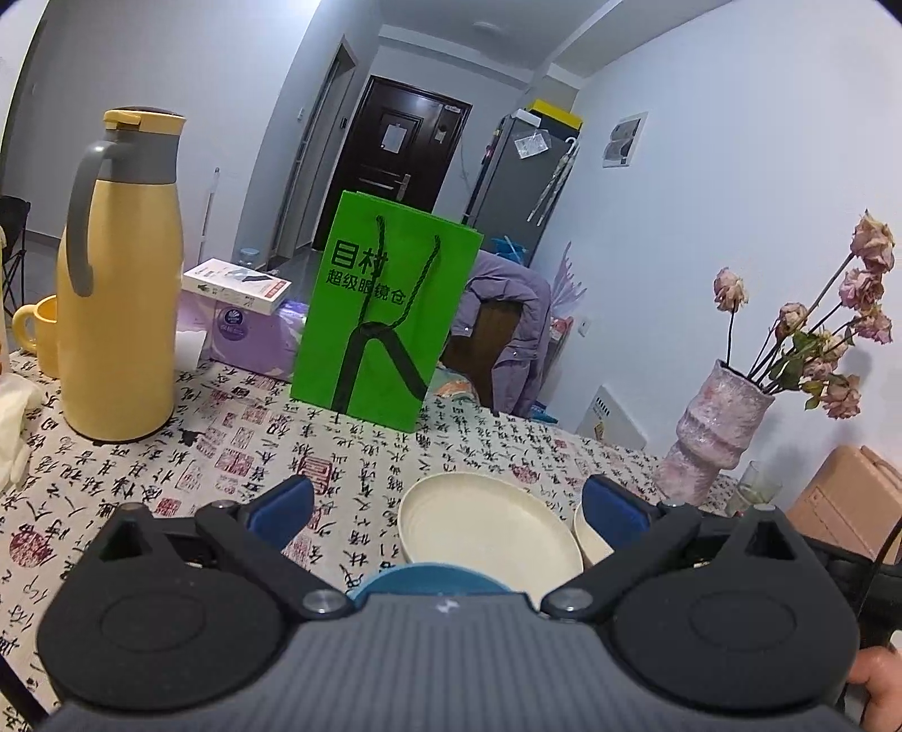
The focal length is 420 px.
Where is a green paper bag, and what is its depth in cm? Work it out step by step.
Position in the image: (396, 265)
Endpoints: (314, 291), (447, 333)
Size in the image = sqrt((447 - 314)^2 + (333 - 291)^2) = 139 px
Real size ≈ 17.2 cm
Depth = focal length * real size / size in the image = 420 * 17.2 / 139 = 52.0 cm
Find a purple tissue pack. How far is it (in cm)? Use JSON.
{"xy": [246, 339], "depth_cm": 52.3}
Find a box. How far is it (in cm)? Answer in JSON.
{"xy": [230, 283], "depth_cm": 48.4}
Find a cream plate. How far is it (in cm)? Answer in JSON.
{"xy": [477, 522], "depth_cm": 45.2}
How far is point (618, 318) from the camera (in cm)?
172.5
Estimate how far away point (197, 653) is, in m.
0.04
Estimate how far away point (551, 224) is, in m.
2.88
